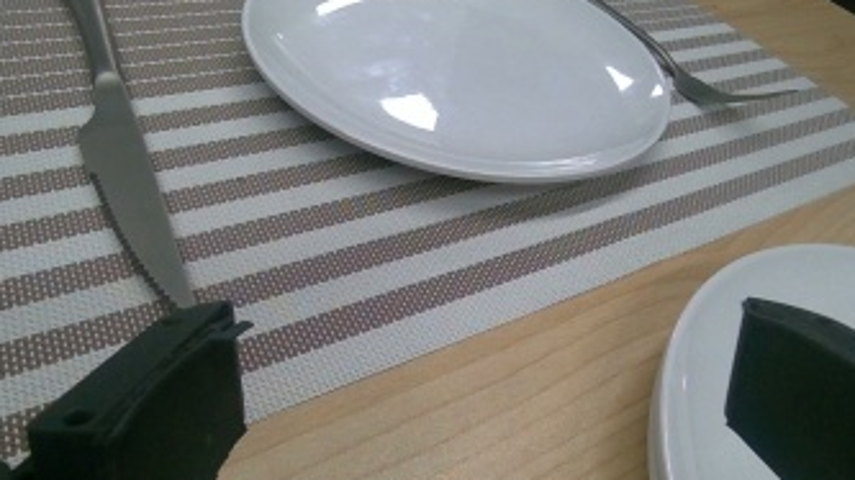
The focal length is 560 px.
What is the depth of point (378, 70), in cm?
25.8
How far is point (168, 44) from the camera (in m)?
0.247
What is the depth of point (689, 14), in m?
0.382
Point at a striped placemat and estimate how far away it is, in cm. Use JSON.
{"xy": [376, 257], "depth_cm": 19.1}
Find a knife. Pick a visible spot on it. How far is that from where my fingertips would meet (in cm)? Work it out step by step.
Where the fingertips would meet: pixel (476, 324), depth ≈ 11.2 cm
Knife: pixel (111, 139), depth ≈ 19.7 cm
Forward = object depth − fingertip depth = 19.7 − 11.2 = 8.5 cm
Right of the fingertips ≈ -12.2 cm
Down from the fingertips ≈ -6.1 cm
Total distance = √(forward² + right² + down²) = √(8.5² + (-12.2)² + (-6.1)²) = 16.1 cm
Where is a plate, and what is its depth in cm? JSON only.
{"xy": [486, 80], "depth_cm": 27.0}
